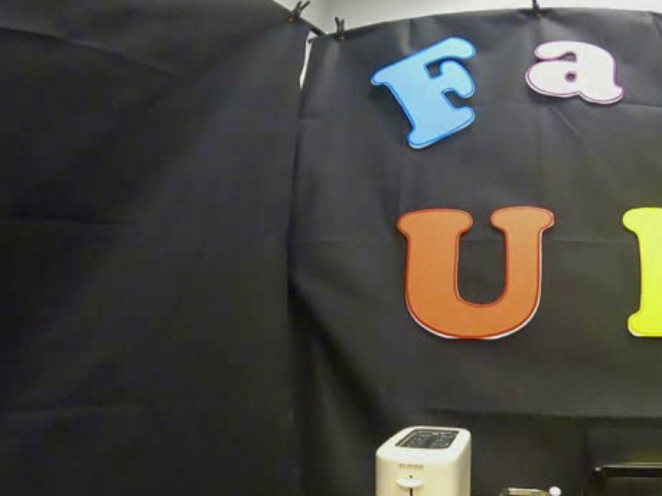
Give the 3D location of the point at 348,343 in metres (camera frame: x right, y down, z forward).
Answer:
(0.033, 0.220, 0.918)

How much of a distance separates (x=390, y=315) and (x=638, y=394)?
515mm

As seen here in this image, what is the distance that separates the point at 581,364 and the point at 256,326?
62.2cm

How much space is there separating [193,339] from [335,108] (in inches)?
26.84

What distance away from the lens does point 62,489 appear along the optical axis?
53.9 centimetres

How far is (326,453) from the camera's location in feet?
2.98

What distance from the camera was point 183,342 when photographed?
760 millimetres

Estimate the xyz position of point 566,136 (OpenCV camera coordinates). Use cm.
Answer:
(47.8, -30.2, 88.5)

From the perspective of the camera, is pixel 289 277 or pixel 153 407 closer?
pixel 153 407

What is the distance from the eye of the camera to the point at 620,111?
0.84 meters

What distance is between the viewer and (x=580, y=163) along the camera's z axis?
2.806 ft

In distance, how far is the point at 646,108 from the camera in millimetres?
823

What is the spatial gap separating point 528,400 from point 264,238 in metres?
0.63

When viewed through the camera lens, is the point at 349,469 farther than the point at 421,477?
Yes

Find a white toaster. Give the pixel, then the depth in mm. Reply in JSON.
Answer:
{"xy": [421, 485], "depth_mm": 515}

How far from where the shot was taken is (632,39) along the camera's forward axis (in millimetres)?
884

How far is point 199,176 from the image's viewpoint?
85.3cm

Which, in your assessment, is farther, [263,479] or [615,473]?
[263,479]
